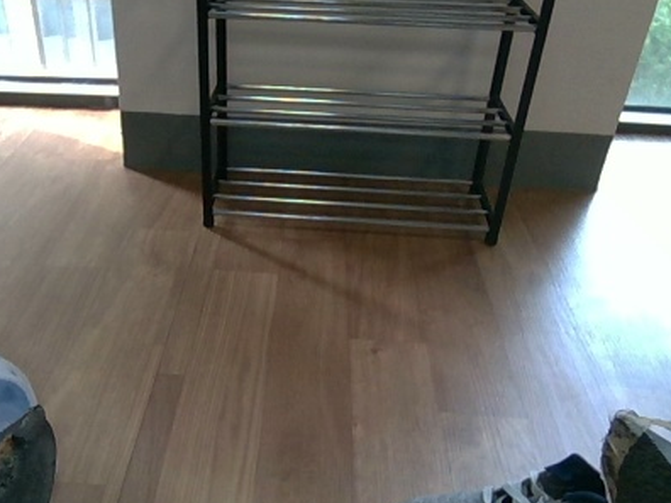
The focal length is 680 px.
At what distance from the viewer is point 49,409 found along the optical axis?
2.531 ft

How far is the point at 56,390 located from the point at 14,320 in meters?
0.17

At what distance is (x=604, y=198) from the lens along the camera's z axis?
4.722 ft

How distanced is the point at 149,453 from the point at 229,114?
0.73 m

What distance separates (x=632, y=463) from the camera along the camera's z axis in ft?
0.31

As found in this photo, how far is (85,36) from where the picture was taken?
5.655 feet

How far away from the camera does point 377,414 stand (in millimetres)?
827

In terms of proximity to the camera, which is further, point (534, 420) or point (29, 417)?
point (534, 420)

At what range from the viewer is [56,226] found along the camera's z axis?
1135 millimetres

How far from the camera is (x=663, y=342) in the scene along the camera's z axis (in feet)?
3.32

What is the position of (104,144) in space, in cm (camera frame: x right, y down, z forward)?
(-50.9, -23.5, 145.7)

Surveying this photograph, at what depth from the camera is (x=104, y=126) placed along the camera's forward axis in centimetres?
155.5

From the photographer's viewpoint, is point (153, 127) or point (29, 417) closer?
point (29, 417)

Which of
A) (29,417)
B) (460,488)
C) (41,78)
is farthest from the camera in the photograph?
(41,78)

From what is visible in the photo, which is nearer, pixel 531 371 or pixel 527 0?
pixel 531 371

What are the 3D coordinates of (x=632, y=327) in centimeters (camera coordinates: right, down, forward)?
(43.3, 11.4, 103.5)

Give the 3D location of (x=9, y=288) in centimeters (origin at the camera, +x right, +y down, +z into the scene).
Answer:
(-48.8, 5.5, 96.4)

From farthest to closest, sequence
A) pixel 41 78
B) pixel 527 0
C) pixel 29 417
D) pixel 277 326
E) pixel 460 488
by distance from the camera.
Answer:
pixel 41 78, pixel 527 0, pixel 277 326, pixel 460 488, pixel 29 417

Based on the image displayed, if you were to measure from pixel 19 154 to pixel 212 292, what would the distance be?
2.129ft

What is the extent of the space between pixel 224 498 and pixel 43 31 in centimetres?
146.3

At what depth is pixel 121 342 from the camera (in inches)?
35.07

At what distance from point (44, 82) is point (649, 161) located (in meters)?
1.49

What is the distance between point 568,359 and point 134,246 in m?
0.69
